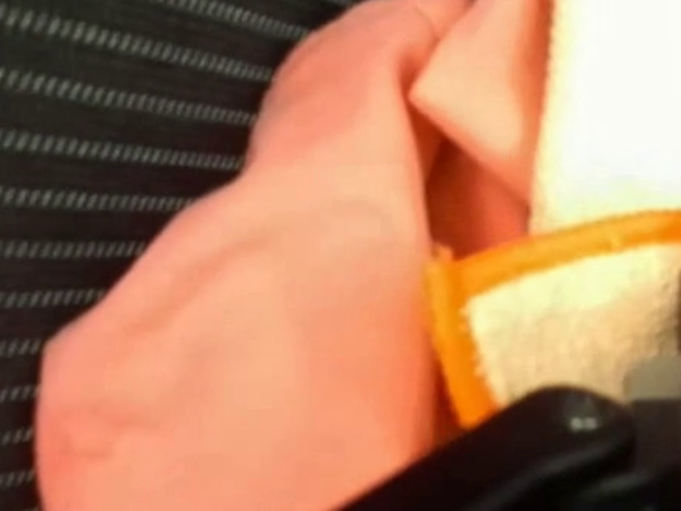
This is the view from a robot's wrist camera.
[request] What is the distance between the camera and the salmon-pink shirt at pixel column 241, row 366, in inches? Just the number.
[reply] 7.7
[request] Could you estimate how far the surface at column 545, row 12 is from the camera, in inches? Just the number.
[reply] 7.9
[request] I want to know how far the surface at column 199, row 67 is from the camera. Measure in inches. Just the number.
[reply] 8.0
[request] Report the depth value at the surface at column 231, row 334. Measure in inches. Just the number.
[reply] 7.7
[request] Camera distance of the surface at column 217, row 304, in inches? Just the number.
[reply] 7.7
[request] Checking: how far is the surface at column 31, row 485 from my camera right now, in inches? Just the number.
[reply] 9.1
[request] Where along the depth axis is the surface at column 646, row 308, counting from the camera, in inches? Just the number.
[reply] 6.8
